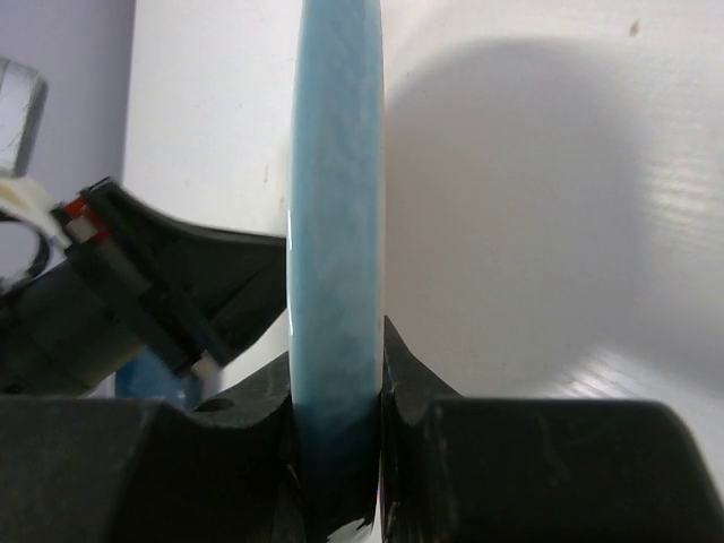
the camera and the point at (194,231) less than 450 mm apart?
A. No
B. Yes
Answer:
B. Yes
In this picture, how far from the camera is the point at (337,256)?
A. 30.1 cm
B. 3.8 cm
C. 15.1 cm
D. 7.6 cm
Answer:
D. 7.6 cm
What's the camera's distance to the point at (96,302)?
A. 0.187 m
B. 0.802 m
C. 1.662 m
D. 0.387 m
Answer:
A. 0.187 m
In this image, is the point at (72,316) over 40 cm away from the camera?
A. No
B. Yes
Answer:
A. No
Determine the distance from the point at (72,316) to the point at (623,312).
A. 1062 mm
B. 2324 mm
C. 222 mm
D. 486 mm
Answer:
C. 222 mm
